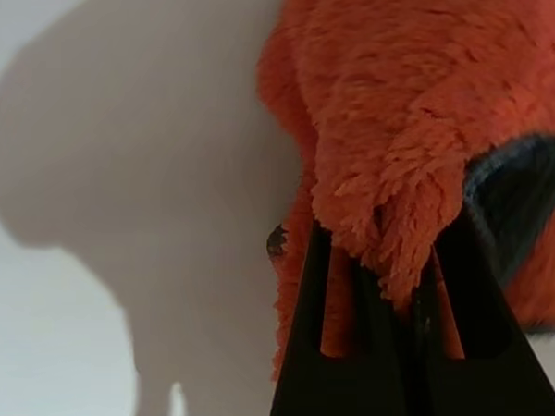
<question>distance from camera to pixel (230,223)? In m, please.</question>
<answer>0.159 metres</answer>
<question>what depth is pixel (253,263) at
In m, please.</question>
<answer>0.160 metres</answer>
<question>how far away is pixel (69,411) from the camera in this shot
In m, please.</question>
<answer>0.163 metres</answer>
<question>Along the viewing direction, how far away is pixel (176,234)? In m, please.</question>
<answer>0.160 metres</answer>
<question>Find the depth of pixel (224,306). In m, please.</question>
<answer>0.161 metres</answer>
